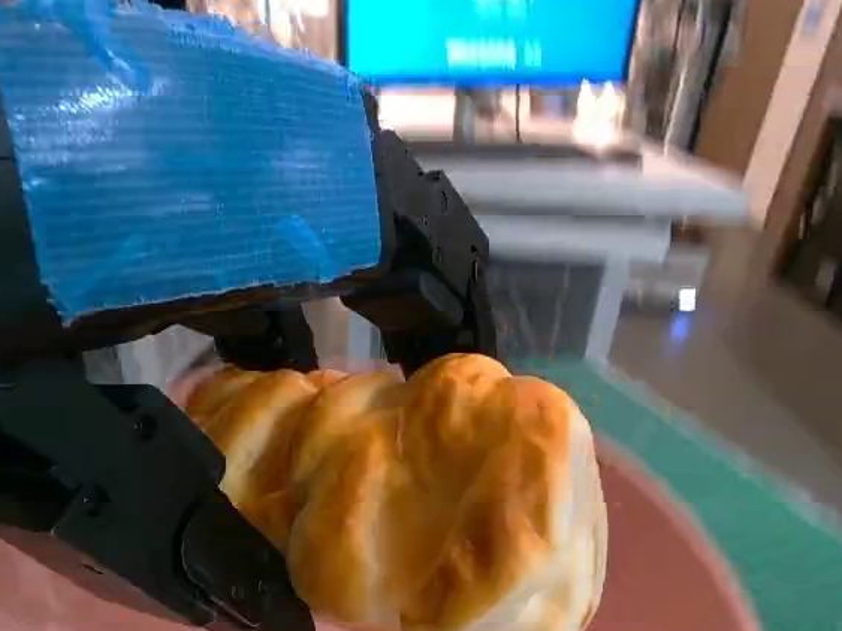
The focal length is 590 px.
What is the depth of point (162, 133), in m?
0.062
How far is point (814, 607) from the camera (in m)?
0.253
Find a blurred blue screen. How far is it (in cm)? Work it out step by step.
Pixel: (489, 41)
Endpoints: (346, 43), (627, 43)
Apparent size = 627 − 346 = 281 px
Real size ≈ 48.1 cm
Distance = focal length × real size ÷ apparent size = 590 × 48.1 ÷ 281 = 101.0 cm
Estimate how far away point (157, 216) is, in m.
0.063
